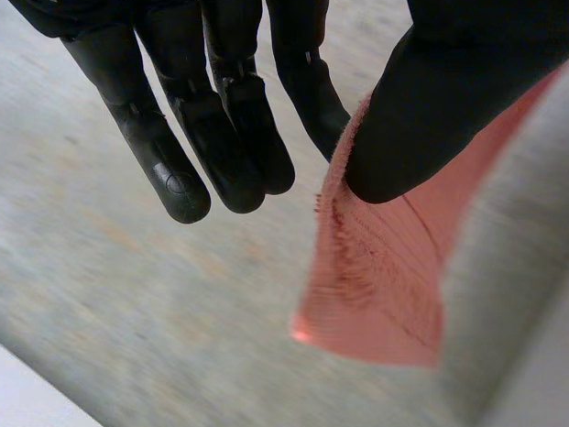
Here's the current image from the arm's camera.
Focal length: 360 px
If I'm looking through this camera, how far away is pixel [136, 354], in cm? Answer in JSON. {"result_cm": 50.7}
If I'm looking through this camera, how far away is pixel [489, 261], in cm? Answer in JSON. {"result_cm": 53.0}
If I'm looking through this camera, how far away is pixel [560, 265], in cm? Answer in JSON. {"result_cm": 52.9}
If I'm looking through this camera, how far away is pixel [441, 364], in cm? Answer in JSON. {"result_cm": 51.1}
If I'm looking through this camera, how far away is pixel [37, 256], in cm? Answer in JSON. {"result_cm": 52.1}
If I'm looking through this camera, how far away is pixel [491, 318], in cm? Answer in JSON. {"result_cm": 51.9}
